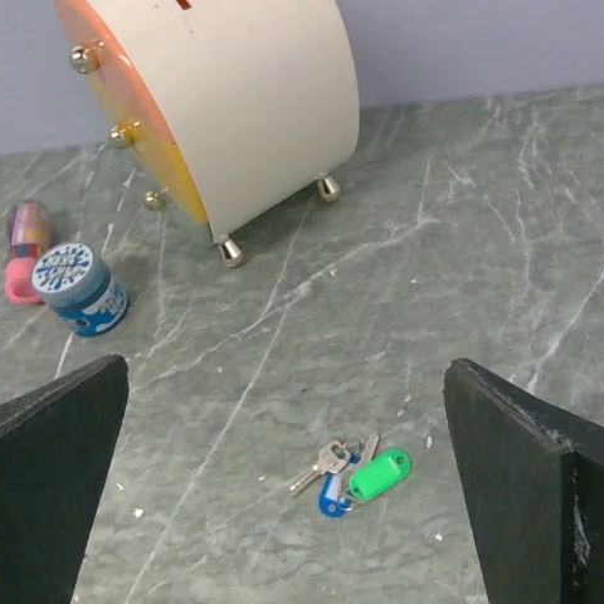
Operator: left or right: which way does the blue key tag near column 335, row 503 go to reach the round blue tin near column 76, row 286?
Robot: left
Operator: From this view, does the round blue tin near column 76, row 286 appear narrower than 90 mm? (Y/N)
Robot: Y
Operator: For reaching the blue key tag near column 335, row 503, does the round blue tin near column 76, row 286 go up or down in the picture?
Robot: down
